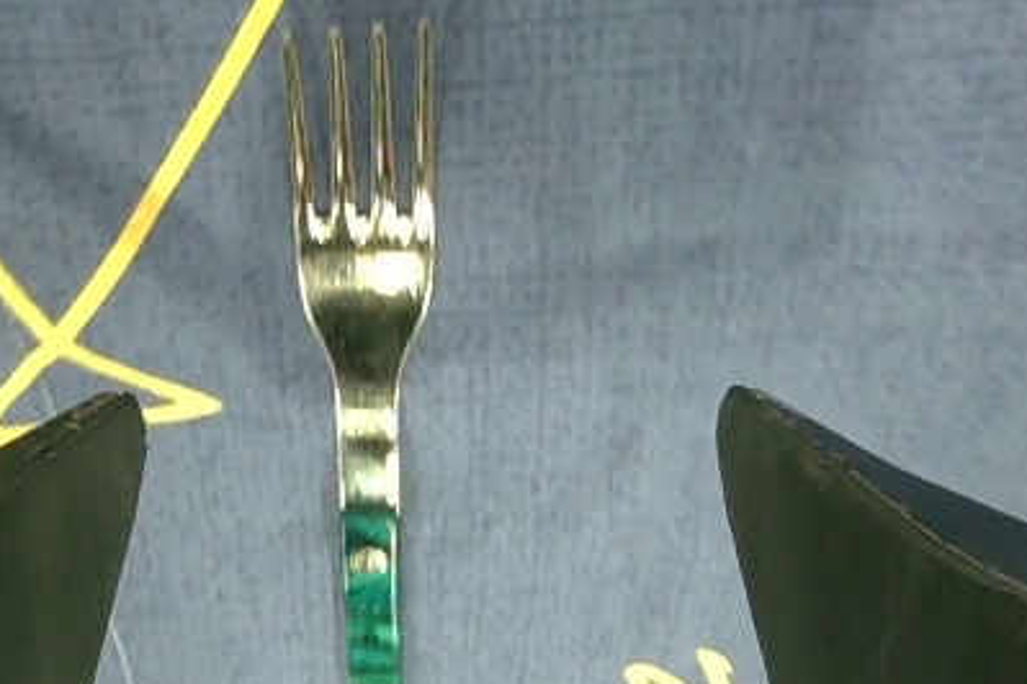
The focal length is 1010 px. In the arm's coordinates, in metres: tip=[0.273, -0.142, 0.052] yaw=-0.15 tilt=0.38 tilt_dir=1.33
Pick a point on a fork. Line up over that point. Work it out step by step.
Fork: at (364, 258)
Going straight down, the gripper lands at: (421, 298)
Offset right in the picture ≈ -0.010 m
Offset up in the picture ≈ 0.009 m
Picture right, in the arm's axes = (cos(yaw), sin(yaw)) = (cos(-0.15), sin(-0.15)) = (0.989, -0.149)
Picture up, in the arm's axes = (-sin(yaw), cos(yaw)) = (0.149, 0.989)
Move = offset right · picture right + offset up · picture up = -0.010 · (0.989, -0.149) + 0.009 · (0.149, 0.989) = (-0.009, 0.010) m
Target = tip + move = (0.273, -0.142) + (-0.009, 0.010) = (0.264, -0.132) m
Length of the move = √((-0.009)² + 0.010²) = 0.013 m
Lined up already (within 0.02 m)? 0.013 < 0.02, so yes
